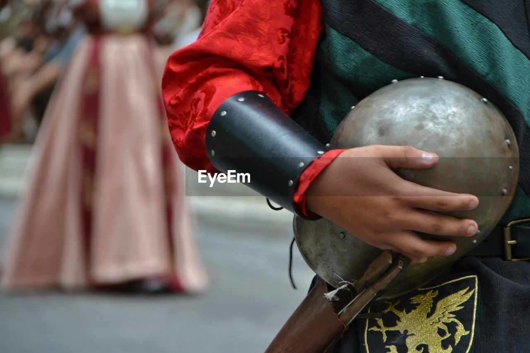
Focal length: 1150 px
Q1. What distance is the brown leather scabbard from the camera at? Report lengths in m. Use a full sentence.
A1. Seen from the camera, the brown leather scabbard lies at a depth of 1.33m.

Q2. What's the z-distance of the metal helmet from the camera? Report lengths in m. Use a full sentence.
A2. The camera depth at the metal helmet is 1.22m.

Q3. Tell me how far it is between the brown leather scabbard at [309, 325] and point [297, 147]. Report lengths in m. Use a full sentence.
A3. Taking depth into account, the brown leather scabbard at [309, 325] and point [297, 147] are 0.22m apart.

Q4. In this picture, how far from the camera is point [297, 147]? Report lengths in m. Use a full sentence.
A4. Seen from the camera, point [297, 147] lies at a depth of 1.26m.

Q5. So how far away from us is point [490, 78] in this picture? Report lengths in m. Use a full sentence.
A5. Point [490, 78] appears at a camera distance of 1.31m.

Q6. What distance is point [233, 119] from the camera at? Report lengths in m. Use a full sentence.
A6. The estimated depth of point [233, 119] from the camera is 1.30m.

